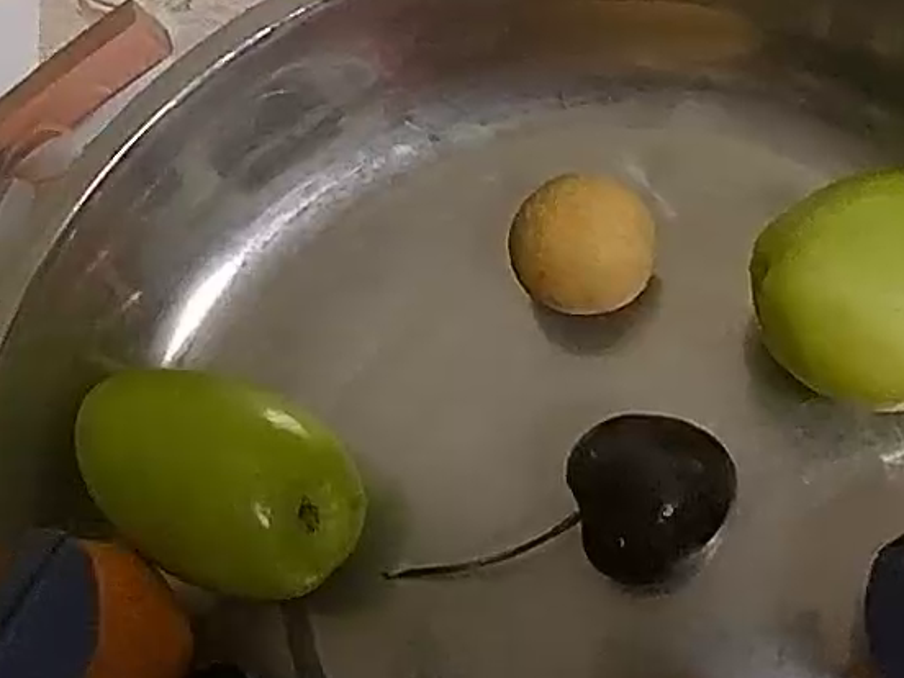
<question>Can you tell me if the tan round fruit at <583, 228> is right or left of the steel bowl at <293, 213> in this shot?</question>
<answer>right</answer>
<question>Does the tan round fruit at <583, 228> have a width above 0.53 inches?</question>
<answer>Yes.</answer>
